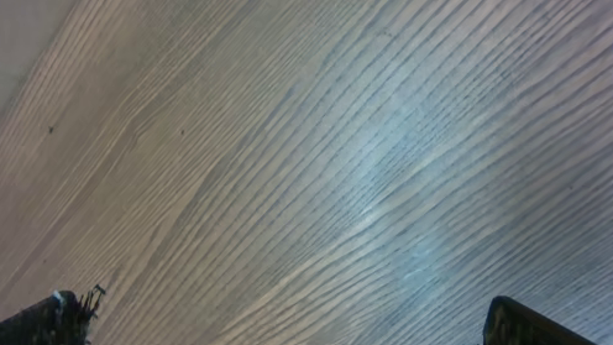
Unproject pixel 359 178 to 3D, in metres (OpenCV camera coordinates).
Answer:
(0.042, 0.005, 0.326)

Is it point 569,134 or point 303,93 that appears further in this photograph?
point 303,93

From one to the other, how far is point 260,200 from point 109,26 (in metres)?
0.25

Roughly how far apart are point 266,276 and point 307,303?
0.142 ft

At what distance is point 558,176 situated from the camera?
27.9cm

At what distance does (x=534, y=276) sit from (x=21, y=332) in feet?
1.00

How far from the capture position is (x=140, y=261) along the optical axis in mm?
406

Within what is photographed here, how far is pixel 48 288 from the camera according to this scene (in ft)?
1.49

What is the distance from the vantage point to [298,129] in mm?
343

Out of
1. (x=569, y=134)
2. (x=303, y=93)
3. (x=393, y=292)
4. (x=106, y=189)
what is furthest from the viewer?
(x=106, y=189)

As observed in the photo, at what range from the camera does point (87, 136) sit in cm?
42.7

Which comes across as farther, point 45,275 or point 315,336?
point 45,275

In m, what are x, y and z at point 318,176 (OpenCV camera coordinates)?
(0.010, 0.003, 0.338)

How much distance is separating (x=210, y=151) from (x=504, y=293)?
10.55 inches

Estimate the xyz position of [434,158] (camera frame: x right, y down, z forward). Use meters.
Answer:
(0.096, -0.010, 0.306)

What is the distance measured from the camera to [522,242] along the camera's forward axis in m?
0.29

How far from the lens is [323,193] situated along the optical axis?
33.7cm

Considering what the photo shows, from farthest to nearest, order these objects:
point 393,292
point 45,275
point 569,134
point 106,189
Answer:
point 45,275 > point 106,189 > point 393,292 > point 569,134

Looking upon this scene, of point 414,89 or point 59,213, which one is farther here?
point 59,213

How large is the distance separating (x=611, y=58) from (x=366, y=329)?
25.9 cm

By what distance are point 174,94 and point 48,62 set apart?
18.3cm

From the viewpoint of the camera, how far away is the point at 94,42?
0.42 meters

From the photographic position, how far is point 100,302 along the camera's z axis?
0.43m
